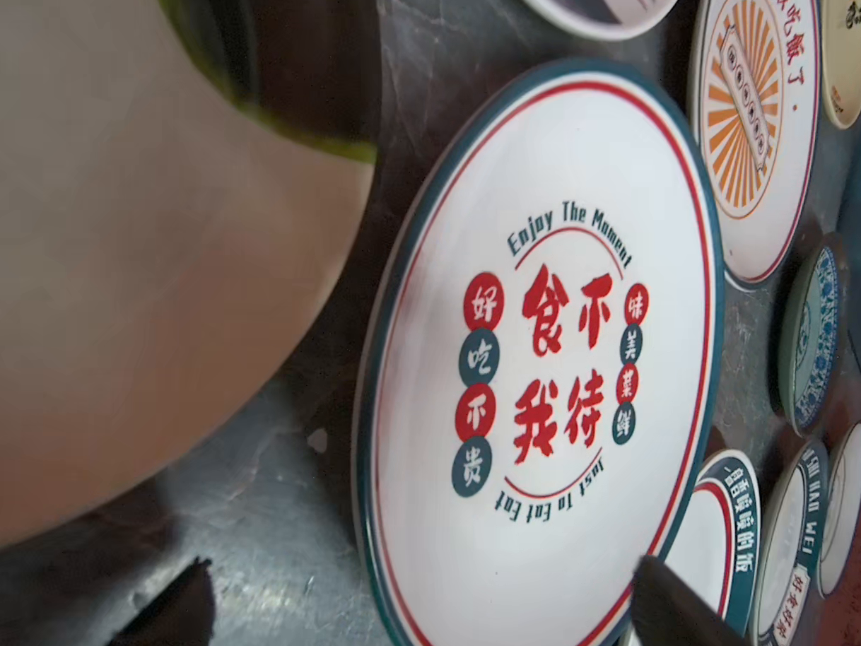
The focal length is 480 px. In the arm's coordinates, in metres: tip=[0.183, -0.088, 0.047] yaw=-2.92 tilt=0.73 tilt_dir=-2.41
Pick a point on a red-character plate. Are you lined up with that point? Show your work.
Red-character plate: at (543, 357)
Going straight down, the gripper lands at: (354, 533)
Gap right in the picture ≈ 0.088 m
Gap up in the picture ≈ 0.025 m
Picture right, in the arm's axes = (cos(yaw), sin(yaw)) = (cos(-2.92), sin(-2.92)) = (-0.976, -0.220)
Picture up, in the arm's axes = (-sin(yaw), cos(yaw)) = (0.220, -0.976)
Move = gap right × picture right + gap up × picture up = 0.088 × (-0.976, -0.220) + 0.025 × (0.220, -0.976) = (-0.080, -0.044) m
New position = tip + move = (0.183, -0.088) + (-0.080, -0.044) = (0.103, -0.132) m
Length of the move = √((-0.080)² + (-0.044)²) = 0.091 m
Lined up (within 0.02 m)? 0.091 ≥ 0.02, so no
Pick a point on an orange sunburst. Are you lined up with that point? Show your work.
Orange sunburst: at (741, 89)
Going straight down, the gripper lands at: (354, 533)
Gap right in the picture ≈ 0.248 m
Gap up in the picture ≈ 0.140 m
Picture right, in the arm's axes = (cos(yaw), sin(yaw)) = (cos(-2.92), sin(-2.92)) = (-0.976, -0.220)
Picture up, in the arm's axes = (-sin(yaw), cos(yaw)) = (0.220, -0.976)
Move = gap right × picture right + gap up × picture up = 0.248 × (-0.976, -0.220) + 0.140 × (0.220, -0.976) = (-0.211, -0.191) m
New position = tip + move = (0.183, -0.088) + (-0.211, -0.191) = (-0.028, -0.279) m
Length of the move = √((-0.211)² + (-0.191)²) = 0.285 m
Lined up (within 0.02 m)? 0.285 ≥ 0.02, so no
